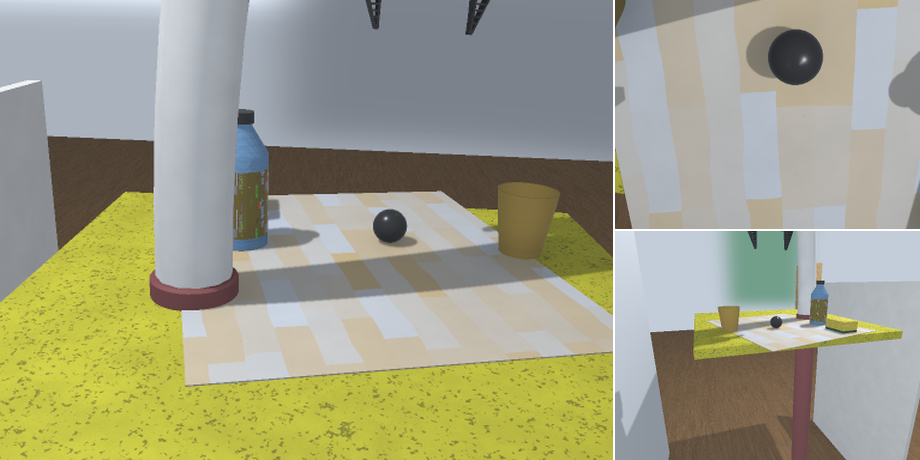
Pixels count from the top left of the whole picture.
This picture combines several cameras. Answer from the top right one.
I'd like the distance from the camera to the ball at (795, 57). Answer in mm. ~331 millimeters
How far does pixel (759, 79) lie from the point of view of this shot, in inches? ~15.0 inches
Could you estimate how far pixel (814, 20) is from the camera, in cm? ~36.3 centimeters
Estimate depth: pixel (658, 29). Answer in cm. ~36.2 centimeters
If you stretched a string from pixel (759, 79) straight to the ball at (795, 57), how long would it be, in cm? ~5.8 centimeters
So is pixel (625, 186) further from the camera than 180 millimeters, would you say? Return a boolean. true
